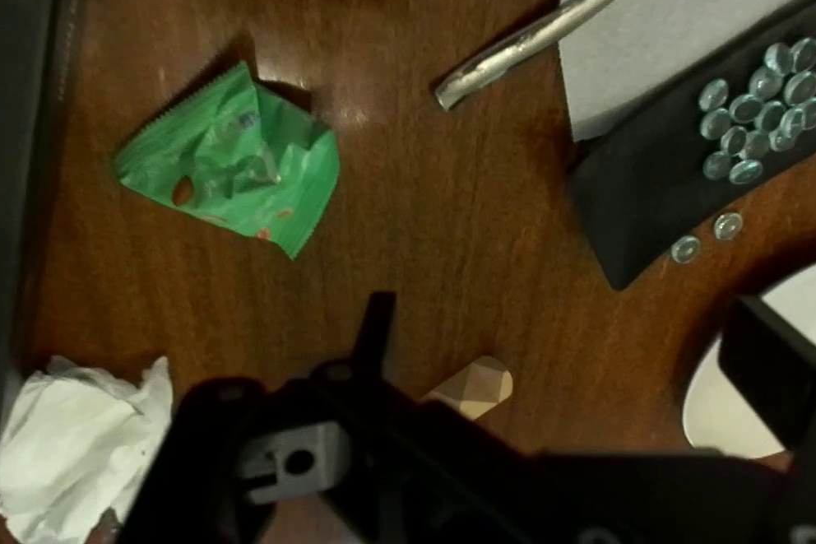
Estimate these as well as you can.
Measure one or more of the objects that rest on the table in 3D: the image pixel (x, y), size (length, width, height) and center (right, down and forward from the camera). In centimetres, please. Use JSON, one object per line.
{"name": "green snack packet", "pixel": [234, 155], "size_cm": [9.0, 7.5, 4.1], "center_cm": [-7.4, -5.1, 28.0]}

